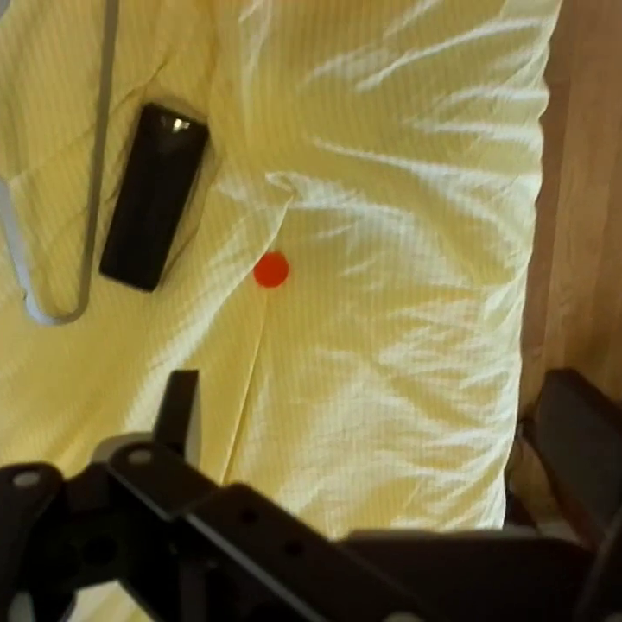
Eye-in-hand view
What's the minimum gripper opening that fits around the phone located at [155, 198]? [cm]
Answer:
About 5.5 cm.
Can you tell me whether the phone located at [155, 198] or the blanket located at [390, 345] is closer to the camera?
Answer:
The phone is closer to the camera.
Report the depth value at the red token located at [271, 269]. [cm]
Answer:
Approximately 57.1 cm.
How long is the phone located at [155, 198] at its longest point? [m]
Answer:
Approximately 0.158 m.
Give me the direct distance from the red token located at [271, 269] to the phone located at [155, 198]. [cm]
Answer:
approx 12.2 cm
